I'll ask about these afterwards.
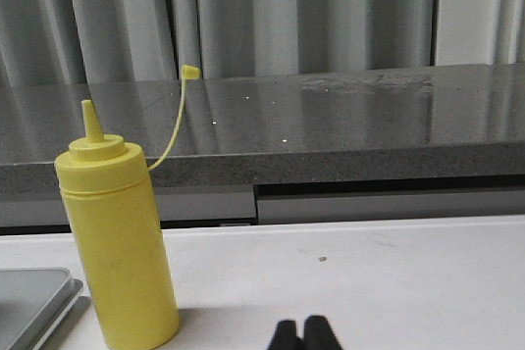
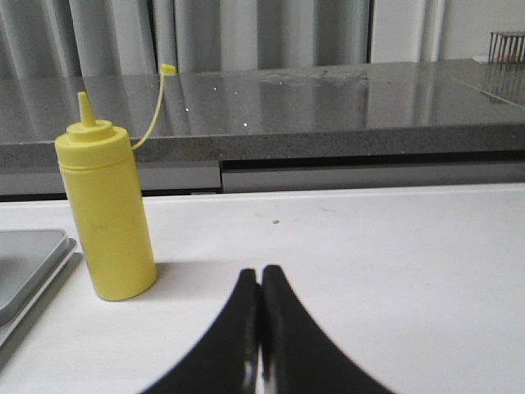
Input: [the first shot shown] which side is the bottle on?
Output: Left.
